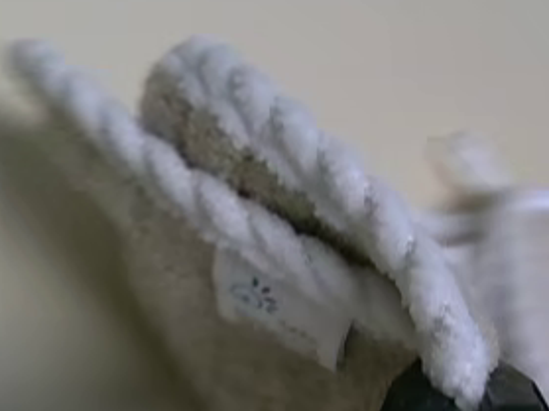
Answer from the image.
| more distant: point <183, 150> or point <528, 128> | point <528, 128> |
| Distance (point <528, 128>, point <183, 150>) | 0.272 m |
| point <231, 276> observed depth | 0.139 m |
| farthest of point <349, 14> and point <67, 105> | point <349, 14> |
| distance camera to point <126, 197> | 0.156 m |
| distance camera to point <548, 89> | 0.399 m |
